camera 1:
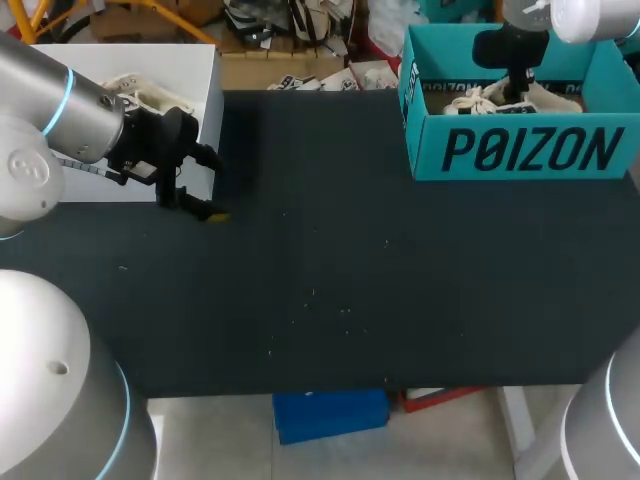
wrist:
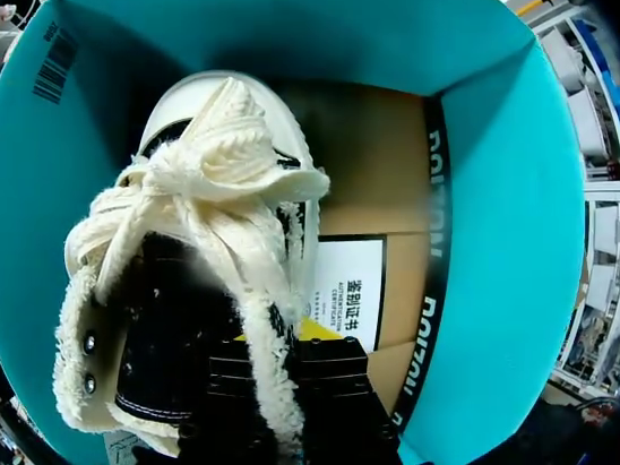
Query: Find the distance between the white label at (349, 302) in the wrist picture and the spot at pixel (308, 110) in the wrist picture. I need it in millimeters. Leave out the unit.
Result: 169
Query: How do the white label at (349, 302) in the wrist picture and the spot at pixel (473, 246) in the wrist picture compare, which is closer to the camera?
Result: spot at pixel (473, 246) in the wrist picture
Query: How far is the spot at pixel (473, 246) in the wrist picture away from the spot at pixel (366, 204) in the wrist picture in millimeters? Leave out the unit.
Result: 98
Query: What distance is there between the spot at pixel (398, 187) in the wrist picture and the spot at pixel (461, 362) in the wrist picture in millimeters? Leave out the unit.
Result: 167
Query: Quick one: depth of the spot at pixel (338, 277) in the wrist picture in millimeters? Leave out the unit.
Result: 199
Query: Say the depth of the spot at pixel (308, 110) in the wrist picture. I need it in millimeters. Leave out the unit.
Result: 183
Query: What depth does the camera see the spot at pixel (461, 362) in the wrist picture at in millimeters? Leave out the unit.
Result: 153
